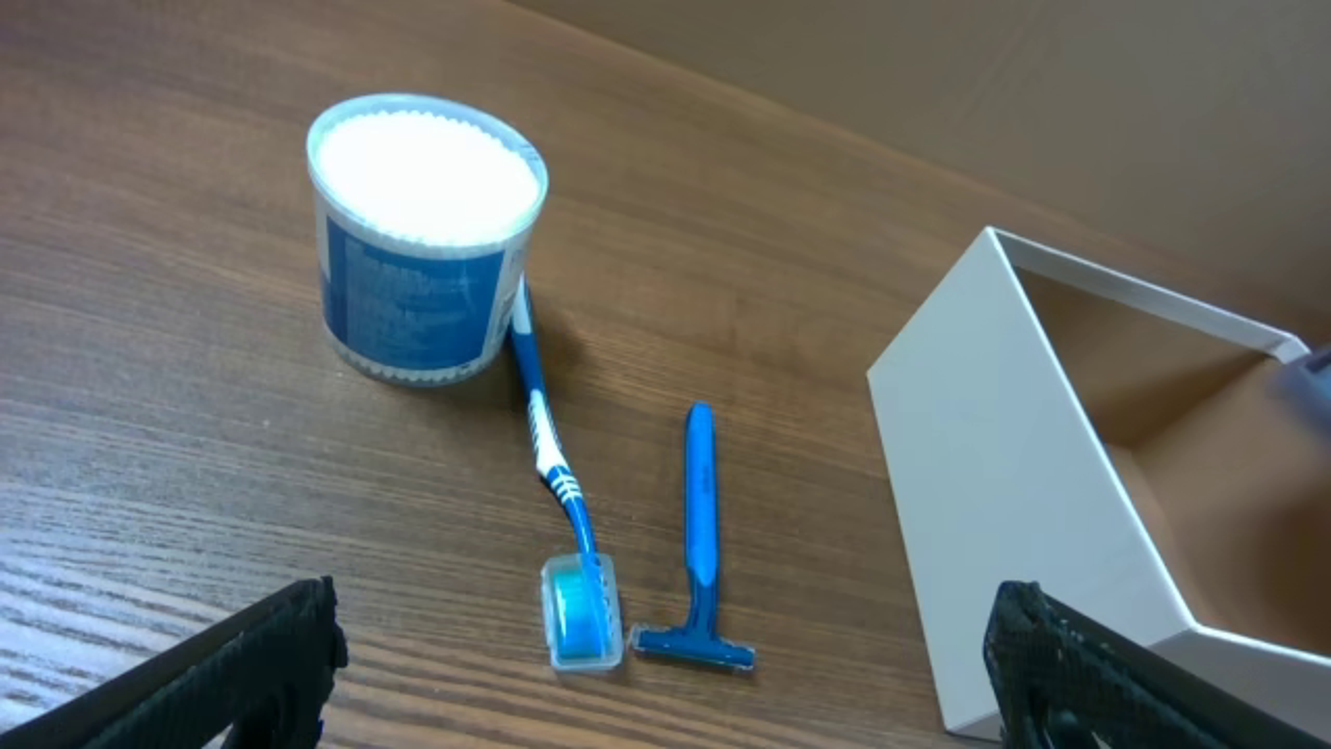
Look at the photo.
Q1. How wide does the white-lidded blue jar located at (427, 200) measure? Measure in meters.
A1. 0.069 m.

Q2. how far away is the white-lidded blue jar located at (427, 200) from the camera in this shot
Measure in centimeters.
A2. 22.4 cm.

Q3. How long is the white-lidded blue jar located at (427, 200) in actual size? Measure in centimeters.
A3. 10.7 cm.

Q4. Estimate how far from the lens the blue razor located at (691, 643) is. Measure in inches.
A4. 9.0 in.

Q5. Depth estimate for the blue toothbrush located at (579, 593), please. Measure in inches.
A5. 8.9 in.

